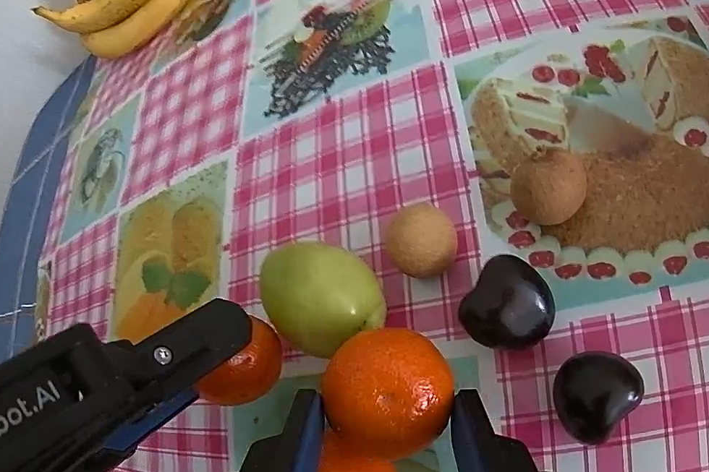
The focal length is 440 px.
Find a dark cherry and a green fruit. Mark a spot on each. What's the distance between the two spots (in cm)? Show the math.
Dark cherry: pixel (600, 390), depth: about 10.9 cm
Green fruit: pixel (322, 295), depth: about 14.1 cm
Offset across the image: about 8.3 cm
Depth offset = 14.1 - 10.9 = 3.2 cm
Total distance = sqrt(offset across the image^2 + depth offset^2) = sqrt(8.3^2 + 3.2^2) = 8.9 cm
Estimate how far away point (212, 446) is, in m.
0.192
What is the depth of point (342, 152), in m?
0.196
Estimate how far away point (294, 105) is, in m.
0.220
